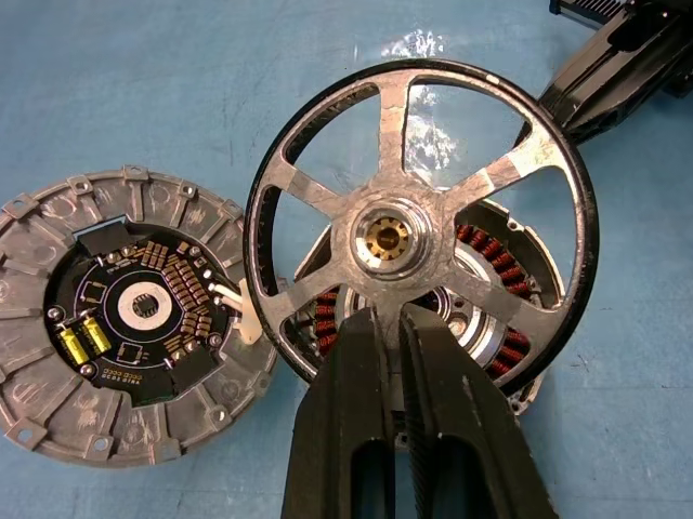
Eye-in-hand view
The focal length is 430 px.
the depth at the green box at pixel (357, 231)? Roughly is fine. not in the image
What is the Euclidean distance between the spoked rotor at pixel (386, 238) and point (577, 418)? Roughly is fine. approx. 12 centimeters
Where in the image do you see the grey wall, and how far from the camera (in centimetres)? no grey wall in this image
